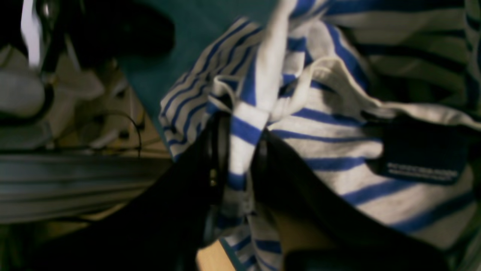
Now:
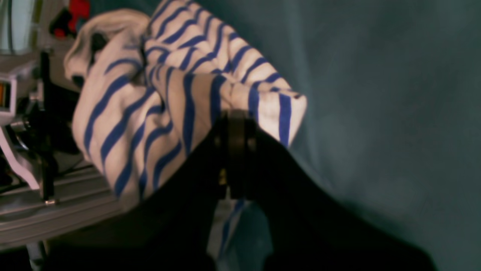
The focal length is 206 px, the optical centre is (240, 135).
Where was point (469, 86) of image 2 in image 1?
out of view
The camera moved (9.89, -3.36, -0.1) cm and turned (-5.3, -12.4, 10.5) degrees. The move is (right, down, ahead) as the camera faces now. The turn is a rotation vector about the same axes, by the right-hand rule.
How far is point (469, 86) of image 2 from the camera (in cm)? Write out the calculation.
Same point in image 1: out of view, so can't triangulate
Depth ≈ 8.7 cm
